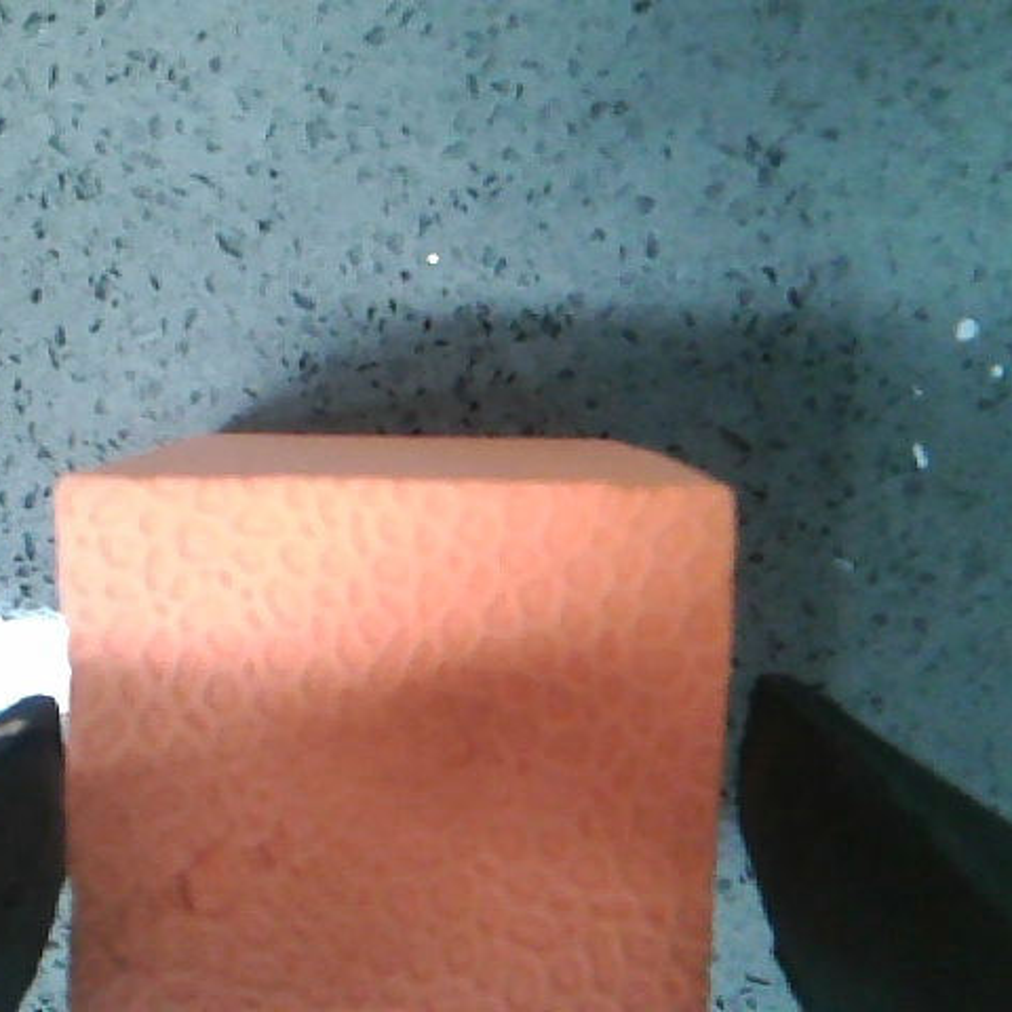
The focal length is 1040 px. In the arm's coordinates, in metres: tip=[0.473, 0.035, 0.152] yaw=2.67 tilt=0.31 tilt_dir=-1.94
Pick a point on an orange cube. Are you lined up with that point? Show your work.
Orange cube: pixel (401, 684)
Where the gripper would land: (429, 766)
Error right in the image ≈ -0.002 m
Error up in the image ≈ 0.015 m
Image right, in the arm's axes = (cos(yaw), sin(yaw)) = (cos(2.67), sin(2.67)) = (-0.891, 0.454)
Image up, in the arm's axes = (-sin(yaw), cos(yaw)) = (-0.454, -0.891)
Move = error right × image right + error up × image up = -0.002 × (-0.891, 0.454) + 0.015 × (-0.454, -0.891) = (-0.005, -0.014) m
New position = tip + move = (0.473, 0.035) + (-0.005, -0.014) = (0.468, 0.021) m
Length of the move = √((-0.005)² + (-0.014)²) = 0.015 m
Lined up (within 0.02 m)? 0.015 < 0.02, so yes
